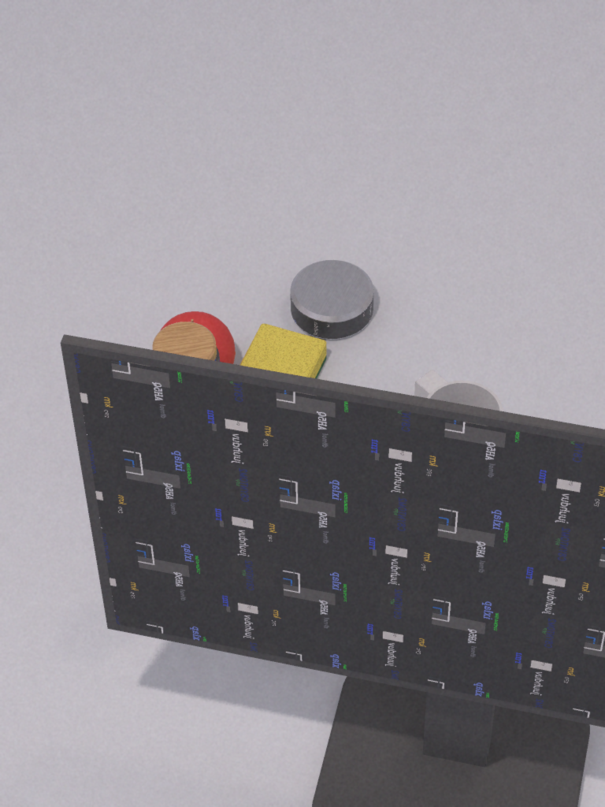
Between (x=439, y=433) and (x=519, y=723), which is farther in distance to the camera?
(x=519, y=723)

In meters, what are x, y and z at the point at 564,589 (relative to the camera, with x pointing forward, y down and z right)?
(1.472, 0.137, 0.192)

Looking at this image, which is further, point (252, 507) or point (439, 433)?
point (252, 507)

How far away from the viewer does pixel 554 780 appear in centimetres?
171.3

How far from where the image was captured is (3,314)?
206.7cm

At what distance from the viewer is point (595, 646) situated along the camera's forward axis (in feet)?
4.99

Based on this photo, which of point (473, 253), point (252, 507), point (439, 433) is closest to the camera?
point (439, 433)

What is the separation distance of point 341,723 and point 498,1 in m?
0.99

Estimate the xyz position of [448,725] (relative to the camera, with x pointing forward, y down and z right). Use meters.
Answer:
(1.682, 0.270, 0.123)

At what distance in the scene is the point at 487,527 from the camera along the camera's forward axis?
4.709ft

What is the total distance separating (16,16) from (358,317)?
0.64 m

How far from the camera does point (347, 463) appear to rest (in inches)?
55.71

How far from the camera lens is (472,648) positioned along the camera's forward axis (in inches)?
61.53

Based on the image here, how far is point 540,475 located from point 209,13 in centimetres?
114.2

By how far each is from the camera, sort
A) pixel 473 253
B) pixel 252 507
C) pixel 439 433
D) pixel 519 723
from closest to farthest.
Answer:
pixel 439 433 < pixel 252 507 < pixel 519 723 < pixel 473 253

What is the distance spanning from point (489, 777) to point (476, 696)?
13.1 centimetres

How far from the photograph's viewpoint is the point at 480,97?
226.3 cm

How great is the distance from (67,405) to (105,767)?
0.41 meters

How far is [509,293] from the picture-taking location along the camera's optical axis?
2.08 meters

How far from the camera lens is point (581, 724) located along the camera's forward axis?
5.731 feet

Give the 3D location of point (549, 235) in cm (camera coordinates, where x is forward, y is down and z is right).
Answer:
(212.8, -17.8, 26.2)

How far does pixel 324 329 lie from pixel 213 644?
0.47 meters
